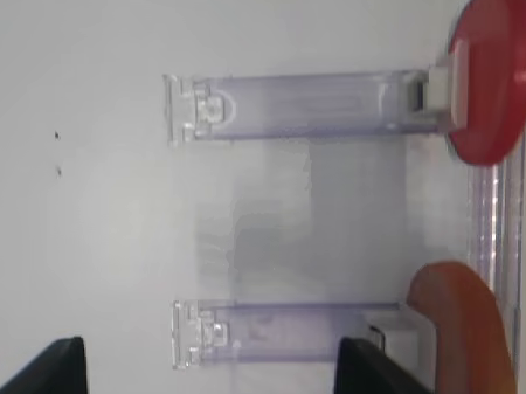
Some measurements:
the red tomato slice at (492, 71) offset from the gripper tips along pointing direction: 15.4 centimeters
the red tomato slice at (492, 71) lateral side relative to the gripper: Right
